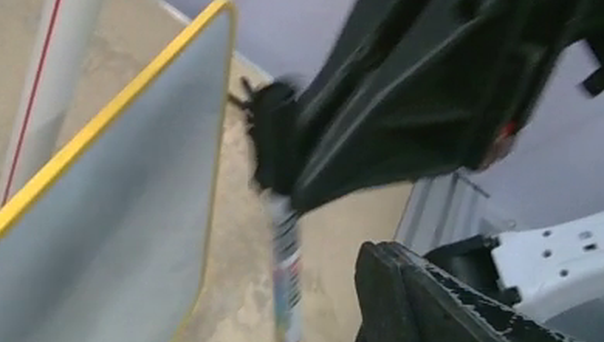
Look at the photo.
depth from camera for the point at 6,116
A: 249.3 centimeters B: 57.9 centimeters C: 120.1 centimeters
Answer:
B
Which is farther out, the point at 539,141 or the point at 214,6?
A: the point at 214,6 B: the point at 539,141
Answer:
B
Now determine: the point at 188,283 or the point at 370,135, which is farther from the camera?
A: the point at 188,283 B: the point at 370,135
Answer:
A
